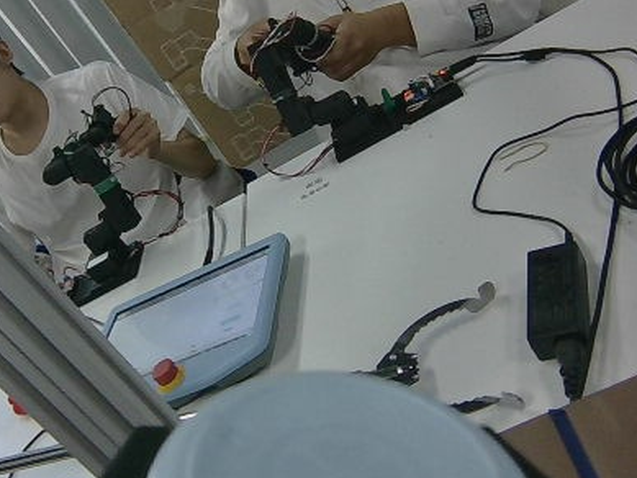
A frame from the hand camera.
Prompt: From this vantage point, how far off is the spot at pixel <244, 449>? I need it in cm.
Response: The depth is 12.3 cm.

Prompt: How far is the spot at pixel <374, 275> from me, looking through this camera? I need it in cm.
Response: Estimated at 86.9 cm.

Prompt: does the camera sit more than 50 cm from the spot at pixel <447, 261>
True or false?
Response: true

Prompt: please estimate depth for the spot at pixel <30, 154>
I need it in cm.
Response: 146.9 cm or so.

